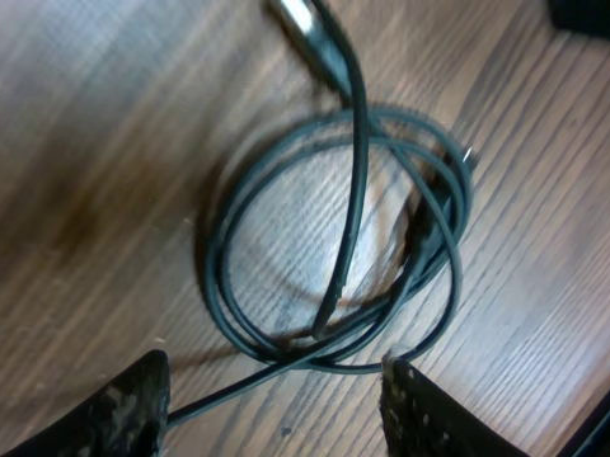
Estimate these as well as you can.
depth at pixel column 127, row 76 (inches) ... 4.4
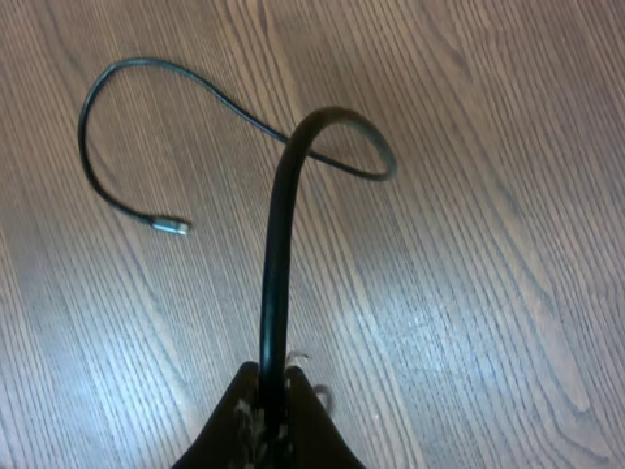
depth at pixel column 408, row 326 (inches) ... 12.8
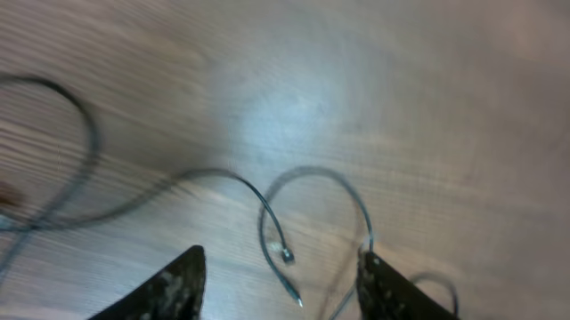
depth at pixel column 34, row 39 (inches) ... 9.7
